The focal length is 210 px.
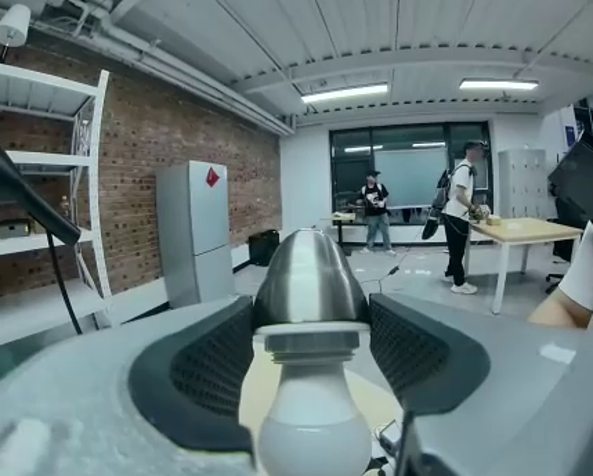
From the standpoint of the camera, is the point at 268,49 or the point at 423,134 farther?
the point at 423,134

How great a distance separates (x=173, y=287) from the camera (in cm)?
191.2

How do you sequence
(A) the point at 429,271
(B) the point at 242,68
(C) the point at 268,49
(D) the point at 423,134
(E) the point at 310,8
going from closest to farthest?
(E) the point at 310,8 < (C) the point at 268,49 < (B) the point at 242,68 < (A) the point at 429,271 < (D) the point at 423,134

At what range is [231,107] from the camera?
2.530m

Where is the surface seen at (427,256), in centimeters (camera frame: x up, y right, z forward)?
(-38.3, 219.2, 320.2)

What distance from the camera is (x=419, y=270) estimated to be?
8.997 feet

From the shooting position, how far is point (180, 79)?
1.569 meters

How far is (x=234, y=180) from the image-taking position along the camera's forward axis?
9.773ft

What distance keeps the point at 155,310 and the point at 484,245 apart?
518.4 cm

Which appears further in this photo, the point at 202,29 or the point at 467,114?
the point at 467,114

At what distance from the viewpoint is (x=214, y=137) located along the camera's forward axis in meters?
2.504

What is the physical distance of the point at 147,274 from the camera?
5.891 ft

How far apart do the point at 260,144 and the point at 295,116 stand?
103.2 centimetres

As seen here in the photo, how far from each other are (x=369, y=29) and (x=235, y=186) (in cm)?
265.3

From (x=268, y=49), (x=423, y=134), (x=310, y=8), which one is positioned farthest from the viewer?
(x=423, y=134)

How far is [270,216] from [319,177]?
1311 millimetres

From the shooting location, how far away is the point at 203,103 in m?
2.211

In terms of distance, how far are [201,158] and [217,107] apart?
84.9 centimetres

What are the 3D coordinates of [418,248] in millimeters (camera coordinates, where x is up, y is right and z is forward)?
(-266, 2316, 3696)

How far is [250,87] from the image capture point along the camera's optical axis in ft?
7.580

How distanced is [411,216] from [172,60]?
14.851 ft

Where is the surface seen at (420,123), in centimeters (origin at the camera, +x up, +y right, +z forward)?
(225.5, 257.7, 344.8)

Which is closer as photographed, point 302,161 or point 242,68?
point 242,68
